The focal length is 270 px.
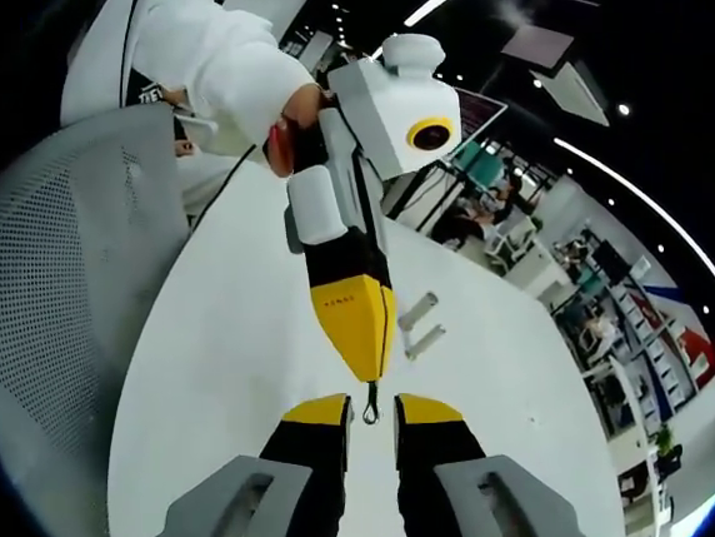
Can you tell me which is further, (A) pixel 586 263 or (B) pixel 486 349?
(A) pixel 586 263

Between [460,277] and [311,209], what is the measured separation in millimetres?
571

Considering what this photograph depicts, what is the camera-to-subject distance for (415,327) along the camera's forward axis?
1.251ft

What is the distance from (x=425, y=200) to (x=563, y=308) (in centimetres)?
294.6

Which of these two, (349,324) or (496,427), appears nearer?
(349,324)

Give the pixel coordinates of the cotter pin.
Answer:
(370, 404)

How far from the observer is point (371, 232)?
152mm

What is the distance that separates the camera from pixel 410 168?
6.50 inches

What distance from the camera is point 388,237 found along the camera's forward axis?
1.802ft

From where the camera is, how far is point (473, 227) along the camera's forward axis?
228.7 cm

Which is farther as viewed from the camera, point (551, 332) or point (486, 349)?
point (551, 332)

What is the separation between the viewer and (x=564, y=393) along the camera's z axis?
1.631ft

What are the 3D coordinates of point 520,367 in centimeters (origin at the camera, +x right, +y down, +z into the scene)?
(35.1, 20.9, 46.4)

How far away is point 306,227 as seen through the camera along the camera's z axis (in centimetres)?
10.6

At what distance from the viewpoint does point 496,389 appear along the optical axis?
0.37m

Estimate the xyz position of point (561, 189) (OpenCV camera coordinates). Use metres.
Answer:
(4.540, -1.811, 4.434)

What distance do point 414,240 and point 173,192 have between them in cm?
50.4

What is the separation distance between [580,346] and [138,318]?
448.6 cm
